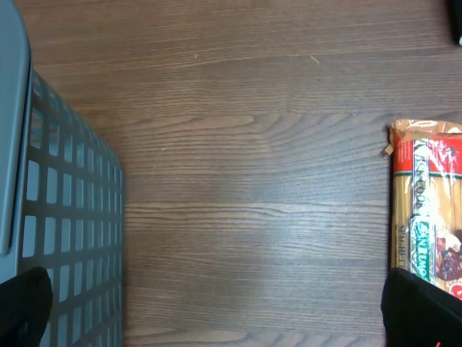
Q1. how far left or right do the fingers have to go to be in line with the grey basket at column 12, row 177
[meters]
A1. left by 0.100

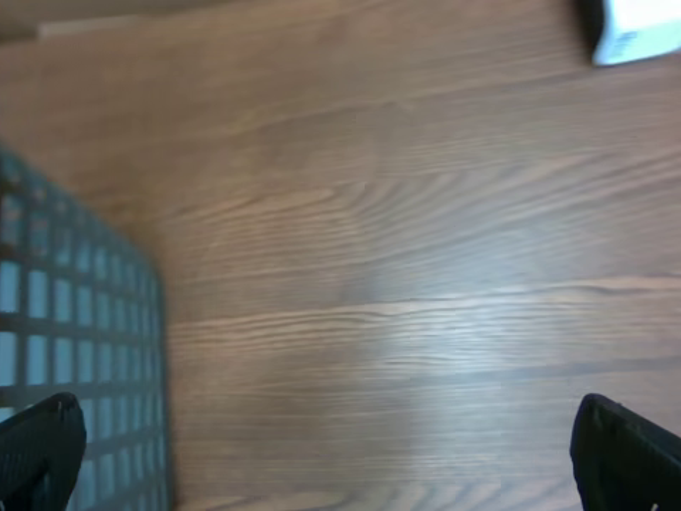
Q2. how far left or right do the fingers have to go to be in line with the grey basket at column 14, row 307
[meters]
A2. left by 0.157

